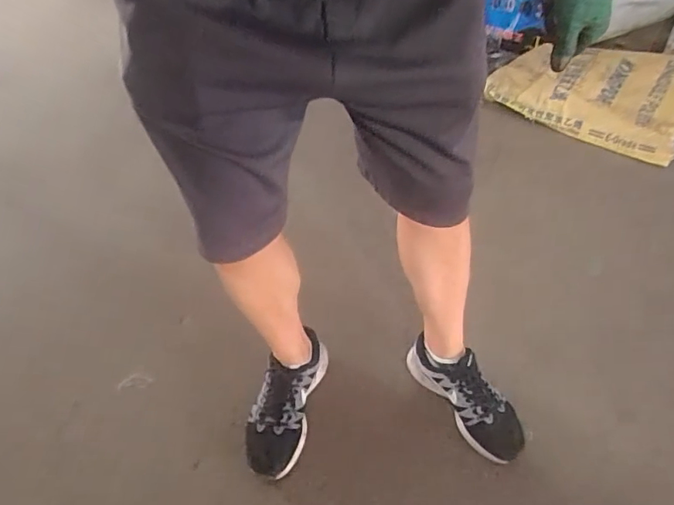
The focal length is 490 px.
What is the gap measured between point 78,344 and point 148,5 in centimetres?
90.3

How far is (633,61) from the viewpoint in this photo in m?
1.565

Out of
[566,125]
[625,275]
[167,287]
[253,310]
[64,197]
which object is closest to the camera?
[253,310]

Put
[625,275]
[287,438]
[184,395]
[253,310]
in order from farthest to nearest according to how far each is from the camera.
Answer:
[625,275] → [184,395] → [287,438] → [253,310]

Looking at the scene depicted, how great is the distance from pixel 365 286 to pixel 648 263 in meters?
0.849

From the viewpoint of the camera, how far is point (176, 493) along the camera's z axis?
91.4cm

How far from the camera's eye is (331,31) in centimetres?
54.3

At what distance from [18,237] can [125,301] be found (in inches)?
53.88

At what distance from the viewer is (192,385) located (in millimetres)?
1121

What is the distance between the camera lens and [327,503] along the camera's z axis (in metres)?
0.856

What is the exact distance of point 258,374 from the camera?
1.153m

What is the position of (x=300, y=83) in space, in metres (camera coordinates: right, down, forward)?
(-0.039, -0.186, 0.543)

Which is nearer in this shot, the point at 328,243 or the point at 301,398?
the point at 301,398

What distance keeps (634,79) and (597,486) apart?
132.9 cm

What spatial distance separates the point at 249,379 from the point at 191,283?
10.78 inches

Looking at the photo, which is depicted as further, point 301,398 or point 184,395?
point 184,395

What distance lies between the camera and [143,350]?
3.817 feet

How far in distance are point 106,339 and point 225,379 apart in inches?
11.43

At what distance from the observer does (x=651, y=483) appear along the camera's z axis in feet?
2.766

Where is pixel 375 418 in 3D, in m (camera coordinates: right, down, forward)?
(0.078, 0.333, 0.982)

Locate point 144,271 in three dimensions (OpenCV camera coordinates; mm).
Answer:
(-474, 47, 1268)

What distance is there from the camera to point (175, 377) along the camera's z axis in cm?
113.6

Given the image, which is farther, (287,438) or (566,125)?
(566,125)
